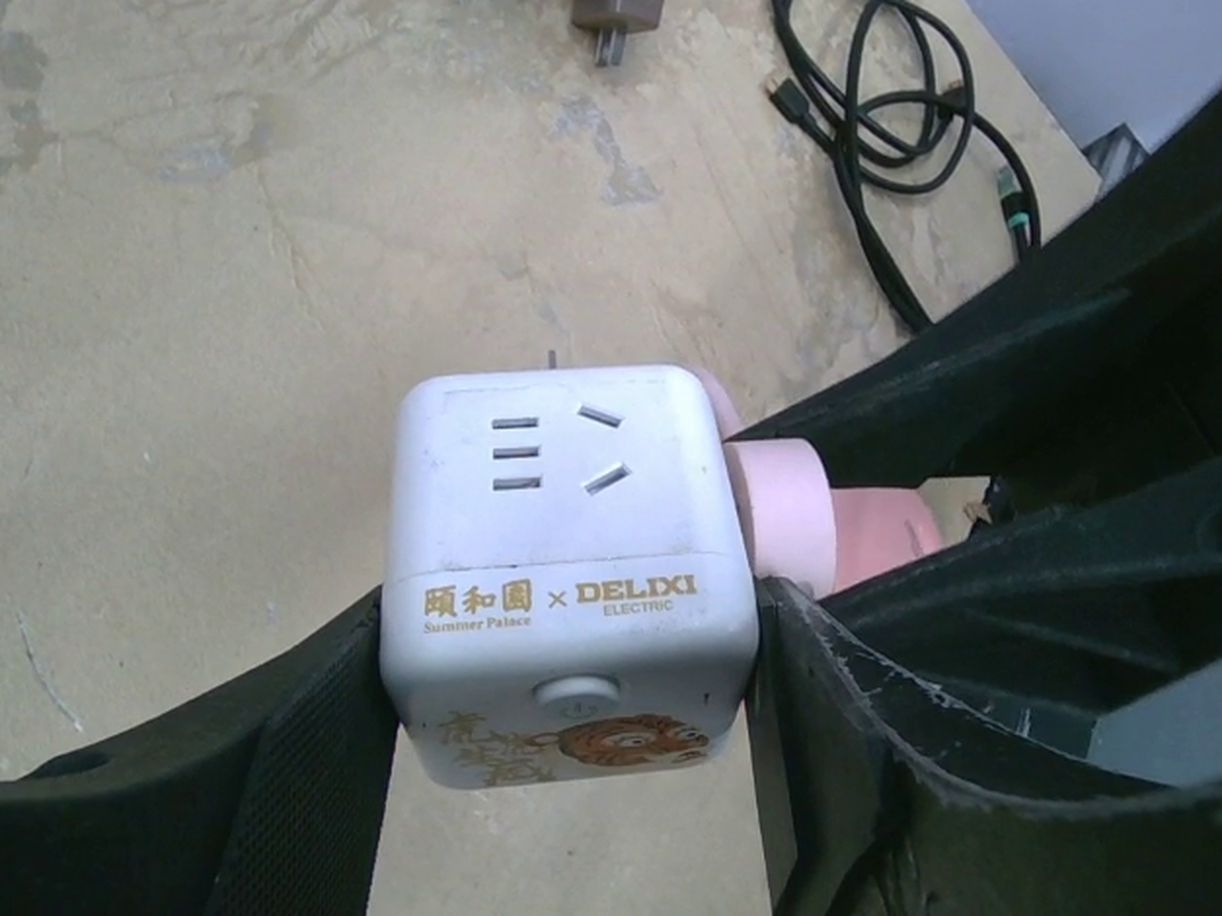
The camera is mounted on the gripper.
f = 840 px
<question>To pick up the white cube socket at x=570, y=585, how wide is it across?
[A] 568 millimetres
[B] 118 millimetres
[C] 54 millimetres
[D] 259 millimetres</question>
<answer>[C]</answer>
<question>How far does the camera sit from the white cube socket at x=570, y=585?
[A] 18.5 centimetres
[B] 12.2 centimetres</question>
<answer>[B]</answer>
